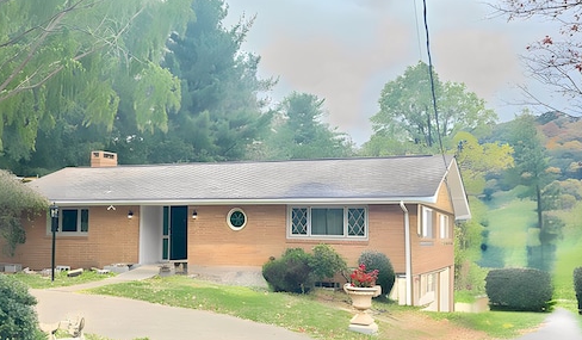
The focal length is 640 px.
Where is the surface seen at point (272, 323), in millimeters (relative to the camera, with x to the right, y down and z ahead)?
(-320, 2638, 10952)

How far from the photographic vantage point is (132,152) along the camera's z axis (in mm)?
26568

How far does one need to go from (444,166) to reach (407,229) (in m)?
2.04

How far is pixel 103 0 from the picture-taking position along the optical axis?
7360 millimetres

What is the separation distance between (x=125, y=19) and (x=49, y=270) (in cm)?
1124

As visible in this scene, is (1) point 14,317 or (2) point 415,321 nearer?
(1) point 14,317

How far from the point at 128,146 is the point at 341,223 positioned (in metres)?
14.0

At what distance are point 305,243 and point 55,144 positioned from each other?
13.6 metres

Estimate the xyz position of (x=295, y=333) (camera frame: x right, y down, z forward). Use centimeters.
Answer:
(6, 264, 1035)

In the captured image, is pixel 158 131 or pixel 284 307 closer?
pixel 284 307

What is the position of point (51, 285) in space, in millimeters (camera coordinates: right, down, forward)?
(-5435, 2632, 14257)

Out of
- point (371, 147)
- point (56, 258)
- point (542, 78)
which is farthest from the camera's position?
point (371, 147)

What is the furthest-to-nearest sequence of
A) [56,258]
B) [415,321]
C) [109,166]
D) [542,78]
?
[109,166]
[56,258]
[415,321]
[542,78]

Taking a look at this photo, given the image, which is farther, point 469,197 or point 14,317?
point 469,197

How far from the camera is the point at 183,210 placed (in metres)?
18.4

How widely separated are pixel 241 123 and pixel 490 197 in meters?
16.7

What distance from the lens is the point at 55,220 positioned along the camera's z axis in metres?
16.4

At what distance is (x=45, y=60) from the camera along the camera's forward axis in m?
6.99

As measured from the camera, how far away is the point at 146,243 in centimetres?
1733

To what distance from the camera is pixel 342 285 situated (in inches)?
571

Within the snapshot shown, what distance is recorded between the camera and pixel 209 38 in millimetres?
27613

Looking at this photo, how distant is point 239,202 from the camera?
15563 mm

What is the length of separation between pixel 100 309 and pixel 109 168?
30.4 feet
